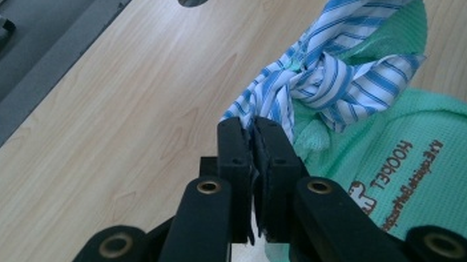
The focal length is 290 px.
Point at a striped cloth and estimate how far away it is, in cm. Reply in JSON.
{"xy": [346, 91], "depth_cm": 13.1}
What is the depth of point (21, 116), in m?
1.146
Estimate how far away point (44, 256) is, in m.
0.261
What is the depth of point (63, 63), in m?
1.215
